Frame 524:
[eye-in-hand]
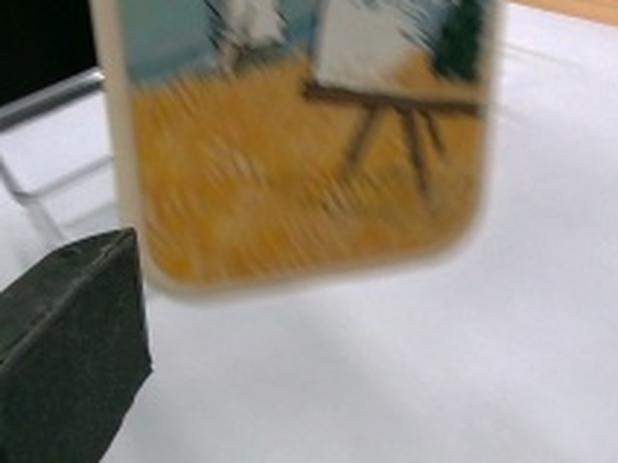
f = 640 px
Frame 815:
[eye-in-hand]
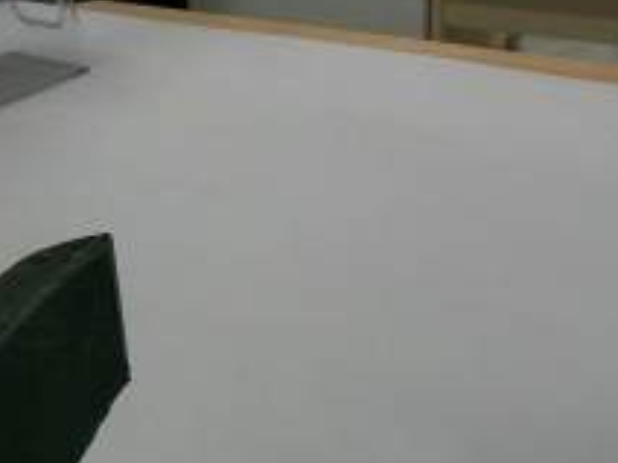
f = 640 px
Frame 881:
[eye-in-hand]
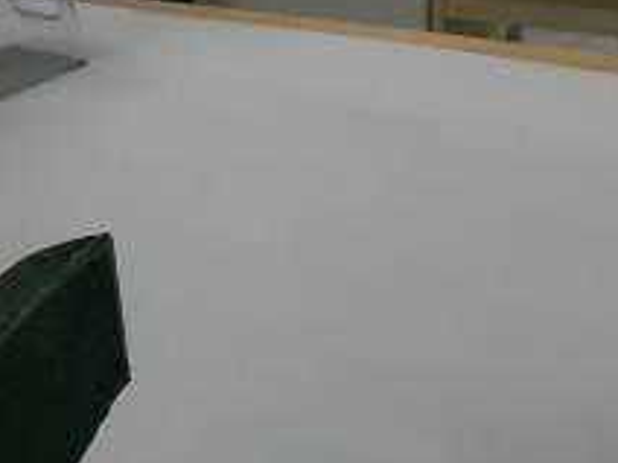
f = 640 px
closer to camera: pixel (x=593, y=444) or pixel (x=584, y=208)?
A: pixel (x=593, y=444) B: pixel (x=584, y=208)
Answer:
A
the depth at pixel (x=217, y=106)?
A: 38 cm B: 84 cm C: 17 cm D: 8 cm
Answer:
A
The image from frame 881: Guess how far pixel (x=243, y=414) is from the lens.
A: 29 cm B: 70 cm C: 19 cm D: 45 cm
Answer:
C
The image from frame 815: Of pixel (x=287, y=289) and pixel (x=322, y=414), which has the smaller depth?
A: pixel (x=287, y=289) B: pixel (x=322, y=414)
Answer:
B
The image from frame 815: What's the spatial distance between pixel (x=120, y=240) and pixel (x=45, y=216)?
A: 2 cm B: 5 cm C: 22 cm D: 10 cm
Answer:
B
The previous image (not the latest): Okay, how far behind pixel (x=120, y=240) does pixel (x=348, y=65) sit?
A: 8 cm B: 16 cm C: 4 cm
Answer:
B
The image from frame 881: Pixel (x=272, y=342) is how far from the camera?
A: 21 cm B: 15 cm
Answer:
A
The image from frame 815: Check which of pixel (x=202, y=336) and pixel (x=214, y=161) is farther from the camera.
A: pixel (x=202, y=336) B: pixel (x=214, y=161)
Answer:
B
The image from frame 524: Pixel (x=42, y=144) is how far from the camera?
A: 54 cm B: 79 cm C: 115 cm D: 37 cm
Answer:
D
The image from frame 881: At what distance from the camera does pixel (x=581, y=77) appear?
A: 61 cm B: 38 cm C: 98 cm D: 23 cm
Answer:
B
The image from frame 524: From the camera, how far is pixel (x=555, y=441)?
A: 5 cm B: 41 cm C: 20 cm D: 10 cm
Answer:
C
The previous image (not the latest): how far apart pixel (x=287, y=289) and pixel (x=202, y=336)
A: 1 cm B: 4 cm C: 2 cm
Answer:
B
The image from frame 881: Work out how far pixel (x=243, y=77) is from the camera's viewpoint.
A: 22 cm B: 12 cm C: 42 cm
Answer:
C
